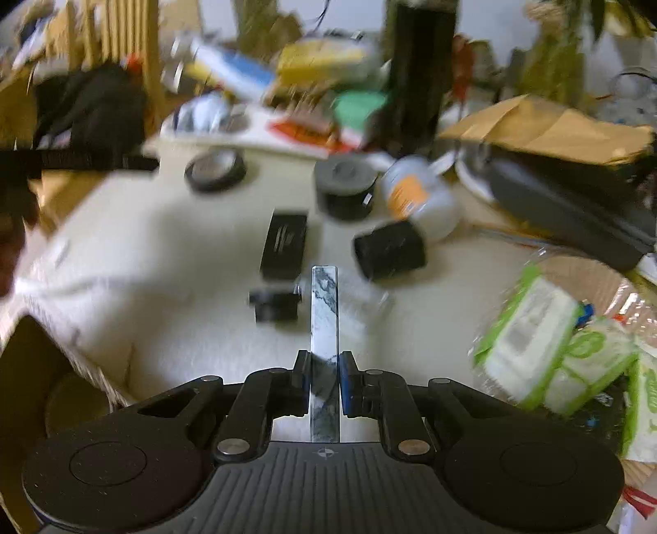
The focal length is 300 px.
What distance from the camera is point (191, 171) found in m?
0.316

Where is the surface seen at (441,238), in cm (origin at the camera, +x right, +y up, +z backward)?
(10.3, 4.1, -25.8)

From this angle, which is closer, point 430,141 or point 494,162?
point 494,162

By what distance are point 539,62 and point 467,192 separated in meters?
0.258

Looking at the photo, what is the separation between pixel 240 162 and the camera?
12.56 inches

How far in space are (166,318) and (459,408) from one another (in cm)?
23.5

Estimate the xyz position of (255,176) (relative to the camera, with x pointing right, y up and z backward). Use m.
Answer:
(-0.078, 0.123, -0.329)

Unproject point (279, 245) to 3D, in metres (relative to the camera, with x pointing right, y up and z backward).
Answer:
(-0.037, 0.033, -0.251)

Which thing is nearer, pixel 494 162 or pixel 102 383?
pixel 102 383

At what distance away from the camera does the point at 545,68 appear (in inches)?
10.29

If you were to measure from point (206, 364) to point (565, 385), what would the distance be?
0.253 m

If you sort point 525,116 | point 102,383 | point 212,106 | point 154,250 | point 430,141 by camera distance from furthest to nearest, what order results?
point 212,106 → point 430,141 → point 154,250 → point 525,116 → point 102,383

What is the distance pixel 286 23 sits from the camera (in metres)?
0.370

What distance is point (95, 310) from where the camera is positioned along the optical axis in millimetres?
238

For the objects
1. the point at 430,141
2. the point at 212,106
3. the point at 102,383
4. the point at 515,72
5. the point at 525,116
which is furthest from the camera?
the point at 515,72

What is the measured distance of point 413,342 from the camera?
217mm

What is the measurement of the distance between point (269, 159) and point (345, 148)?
93mm

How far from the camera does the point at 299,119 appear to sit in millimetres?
334

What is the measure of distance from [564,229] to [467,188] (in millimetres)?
124

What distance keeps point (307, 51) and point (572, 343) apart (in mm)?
418

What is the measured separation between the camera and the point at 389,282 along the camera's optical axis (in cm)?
24.6

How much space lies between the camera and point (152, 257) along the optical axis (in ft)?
0.888

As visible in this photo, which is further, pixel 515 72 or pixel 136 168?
pixel 515 72
